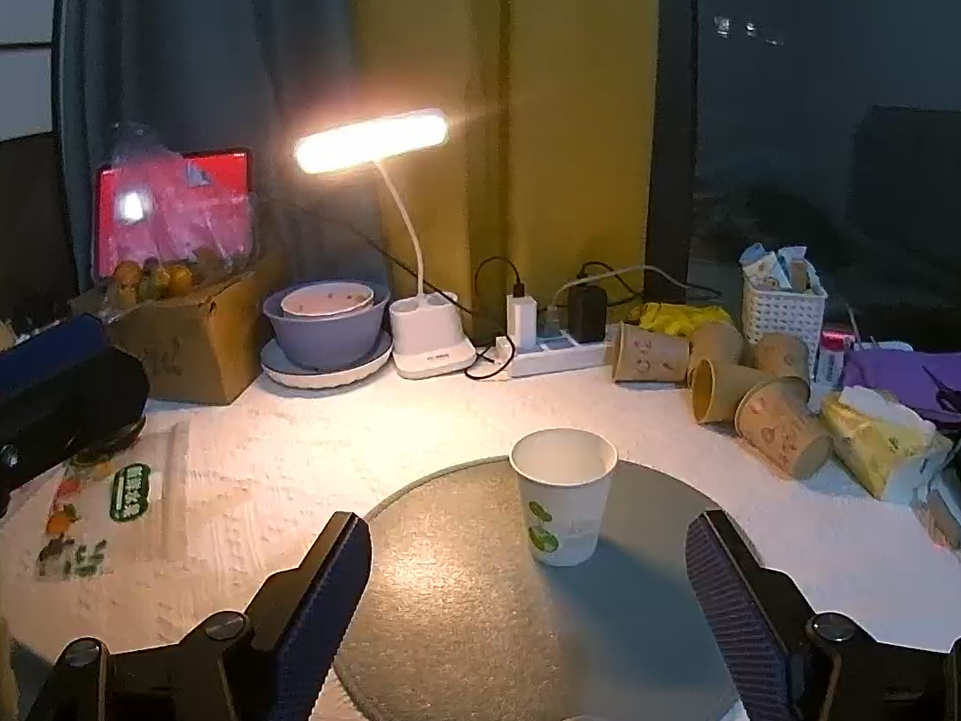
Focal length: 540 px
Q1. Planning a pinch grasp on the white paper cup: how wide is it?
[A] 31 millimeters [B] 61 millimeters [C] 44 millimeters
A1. [B]

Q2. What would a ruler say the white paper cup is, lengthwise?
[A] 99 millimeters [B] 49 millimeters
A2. [A]

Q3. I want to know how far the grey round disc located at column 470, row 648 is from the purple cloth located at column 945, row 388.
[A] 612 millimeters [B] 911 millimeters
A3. [A]

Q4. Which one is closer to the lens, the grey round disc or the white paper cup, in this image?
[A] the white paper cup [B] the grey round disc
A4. [B]

